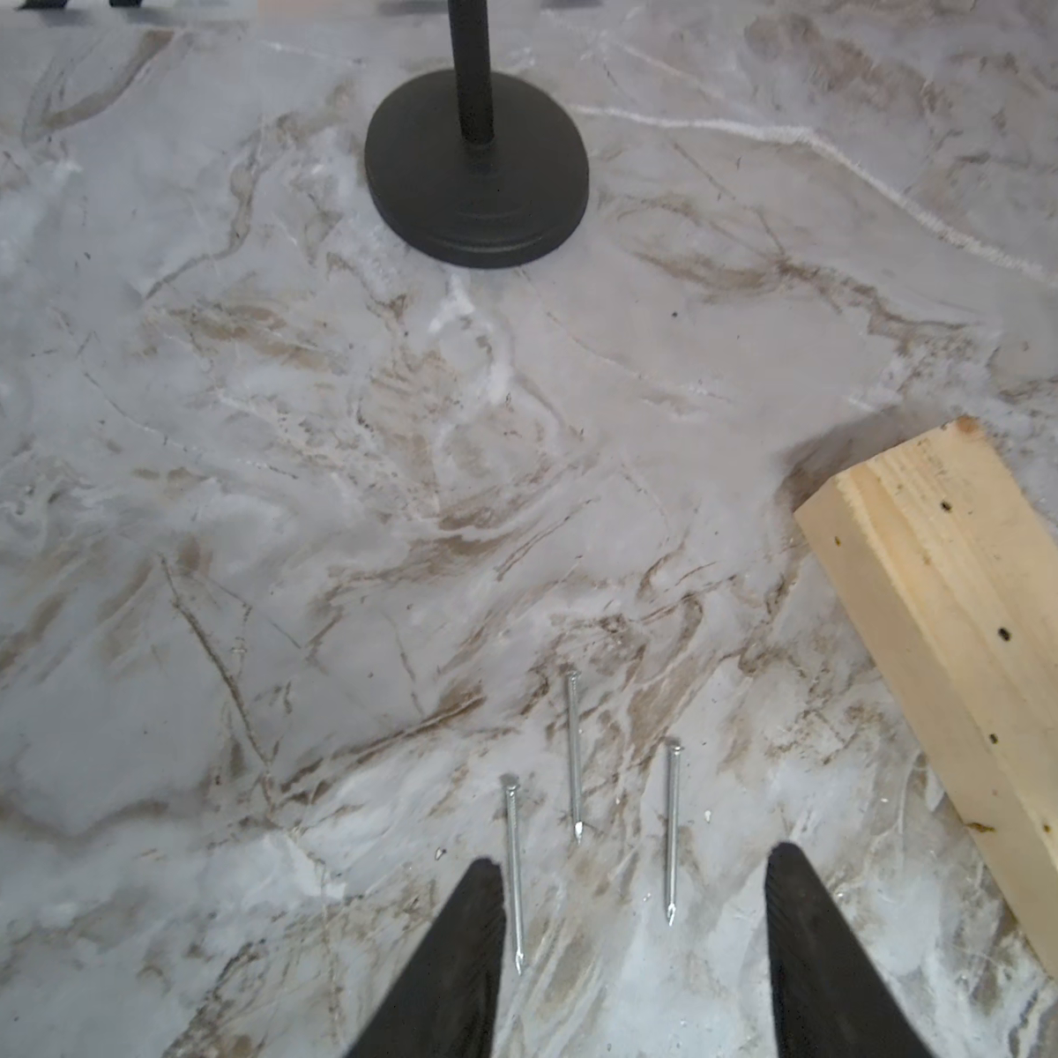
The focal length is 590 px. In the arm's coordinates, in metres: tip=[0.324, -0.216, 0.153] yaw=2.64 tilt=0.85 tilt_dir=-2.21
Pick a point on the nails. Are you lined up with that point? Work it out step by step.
Nails: at (574, 750)
Where the gripper would land, going straight down: (558, 834)
Error right in the picture ≈ 0.005 m
Error up in the picture ≈ 0.028 m
Picture right, in the arm's axes = (cos(yaw), sin(yaw)) = (cos(2.64), sin(2.64)) = (-0.877, 0.481)
Picture up, in the arm's axes = (-sin(yaw), cos(yaw)) = (-0.481, -0.877)
Move = error right × picture right + error up × picture up = 0.005 × (-0.877, 0.481) + 0.028 × (-0.481, -0.877) = (-0.018, -0.022) m
Target = tip + move = (0.324, -0.216) + (-0.018, -0.022) = (0.306, -0.238) m
Length of the move = √((-0.018)² + (-0.022)²) = 0.028 m
Lined up (within 0.02 m)? 0.028 ≥ 0.02, so no
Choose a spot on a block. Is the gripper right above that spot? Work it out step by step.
Block: at (1014, 696)
Where the gripper would land, going straight down: (558, 834)
Error right in the picture ≈ 0.167 m
Error up in the picture ≈ 0.045 m
Picture right, in the arm's axes = (cos(yaw), sin(yaw)) = (cos(2.64), sin(2.64)) = (-0.877, 0.481)
Picture up, in the arm's axes = (-sin(yaw), cos(yaw)) = (-0.481, -0.877)
Move = error right × picture right + error up × picture up = 0.167 × (-0.877, 0.481) + 0.045 × (-0.481, -0.877) = (-0.168, 0.041) m
Target = tip + move = (0.324, -0.216) + (-0.168, 0.041) = (0.156, -0.175) m
Length of the move = √((-0.168)² + 0.041²) = 0.173 m
Lined up (within 0.02 m)? 0.173 ≥ 0.02, so no
